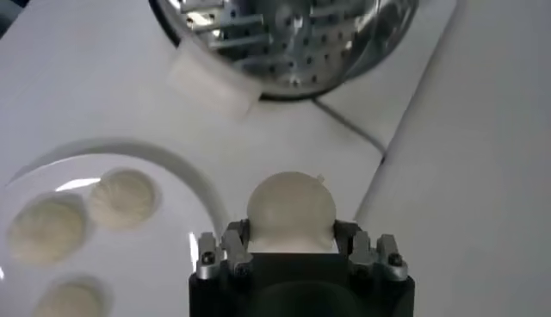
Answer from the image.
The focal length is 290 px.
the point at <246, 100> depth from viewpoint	0.276 meters.
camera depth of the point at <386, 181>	0.542 meters.
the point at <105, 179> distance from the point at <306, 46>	0.325 meters.
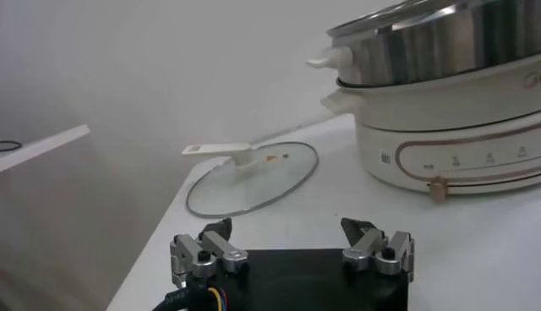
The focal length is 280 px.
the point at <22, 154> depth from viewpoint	0.454 meters.
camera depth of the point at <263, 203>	0.469 meters.
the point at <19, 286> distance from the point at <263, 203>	1.150 meters.
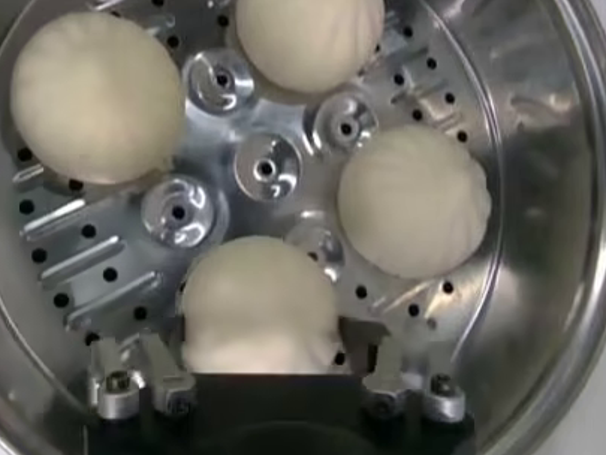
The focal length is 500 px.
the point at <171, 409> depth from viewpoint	0.141 meters.
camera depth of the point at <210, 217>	0.245 meters.
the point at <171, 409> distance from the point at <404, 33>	0.243 meters.
